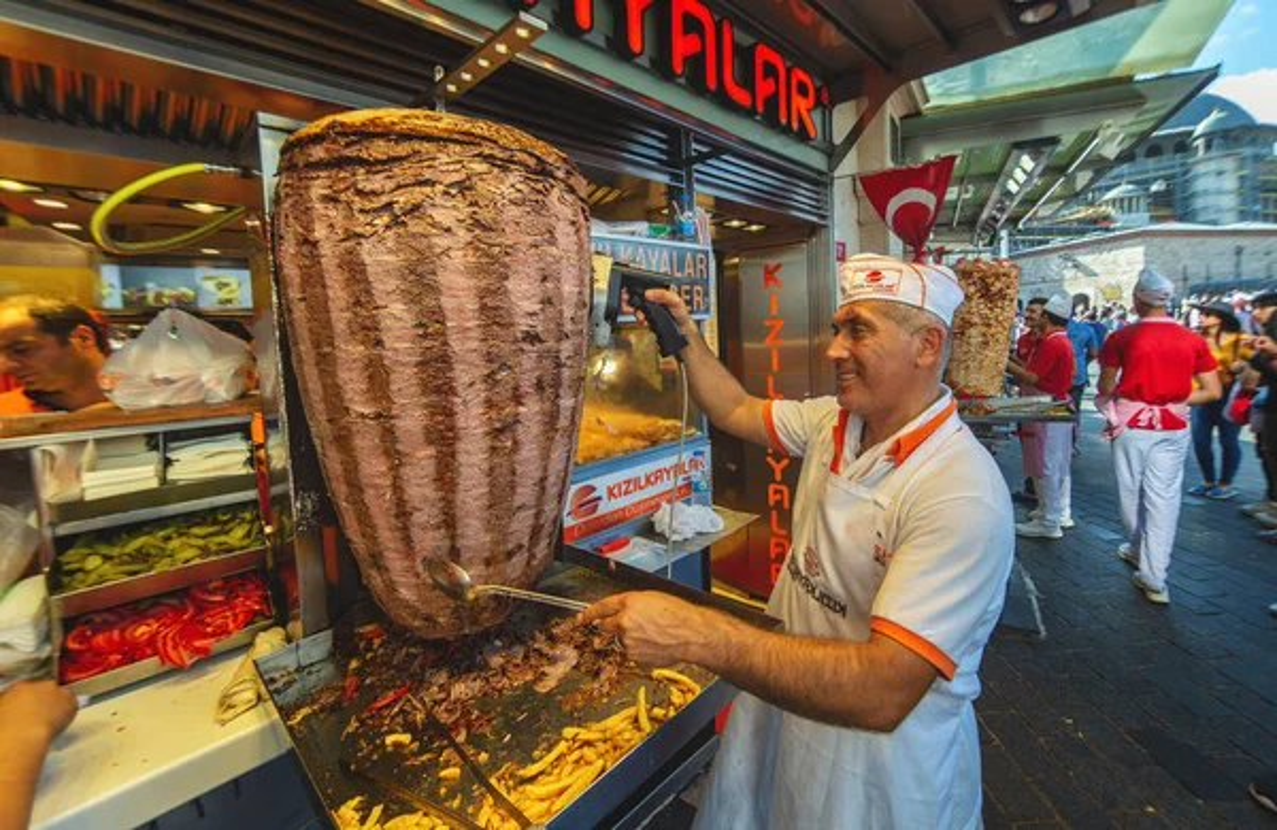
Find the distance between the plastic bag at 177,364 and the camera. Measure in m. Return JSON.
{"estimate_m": 1.32}
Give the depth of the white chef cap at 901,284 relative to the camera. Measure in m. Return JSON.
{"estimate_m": 1.41}
